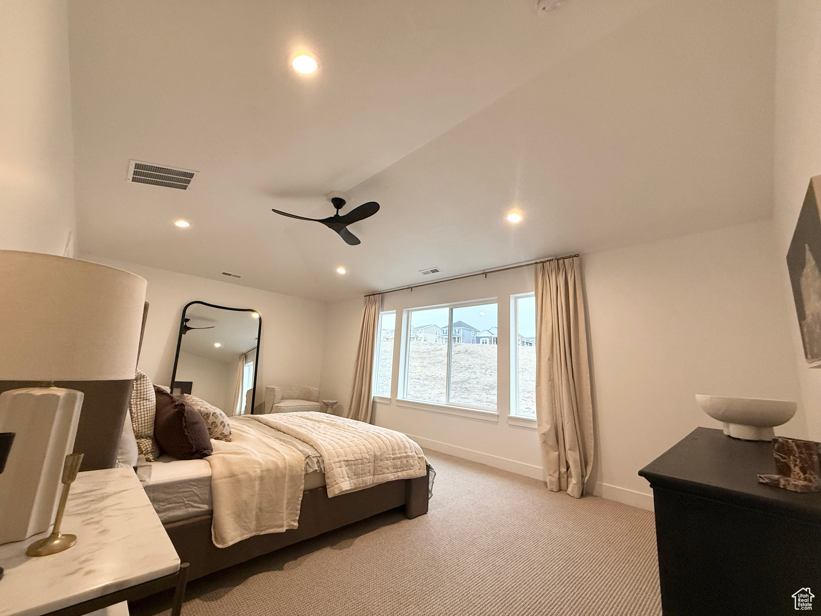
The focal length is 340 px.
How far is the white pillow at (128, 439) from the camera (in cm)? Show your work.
Endpoints: (129, 411), (121, 467)
Physical size ≈ 27.6 cm
Apparent size = √((129 − 121)² + (467 − 411)²) = 57 px
Distance = focal length × physical size / apparent size = 340 × 27.6 / 57 = 164.6 cm
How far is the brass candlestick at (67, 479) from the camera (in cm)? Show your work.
Endpoints: (82, 453), (38, 556)
Physical size ≈ 25.7 cm
Apparent size = √((82 − 38)² + (556 − 453)²) = 112 px
Distance = focal length × physical size / apparent size = 340 × 25.7 / 112 = 78.0 cm
